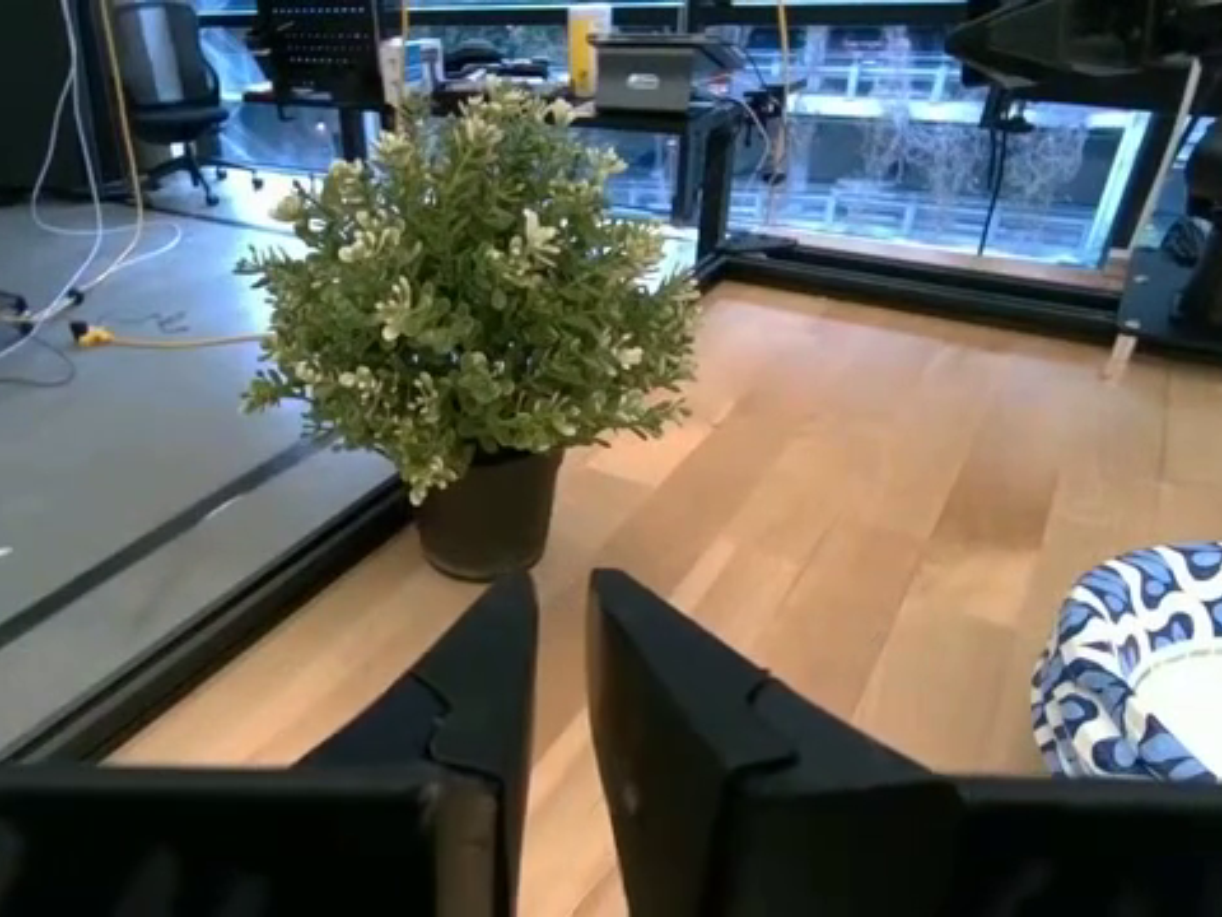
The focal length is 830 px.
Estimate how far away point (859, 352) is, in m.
0.617
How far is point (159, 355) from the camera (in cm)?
268.6
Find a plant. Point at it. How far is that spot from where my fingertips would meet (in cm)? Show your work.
Where the fingertips would meet: pixel (565, 613), depth ≈ 11.0 cm
Plant: pixel (477, 334), depth ≈ 30.5 cm
Ahead = object depth - fingertip depth = 30.5 - 11.0 = 19.5 cm
Right of the fingertips ≈ -1.4 cm
Down from the fingertips ≈ -6.9 cm
Straight-line distance = sqrt(ahead^2 + right^2 + down^2) = sqrt(19.5^2 + (-1.4)^2 + (-6.9)^2) = 20.7 cm
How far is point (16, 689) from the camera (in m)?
1.499
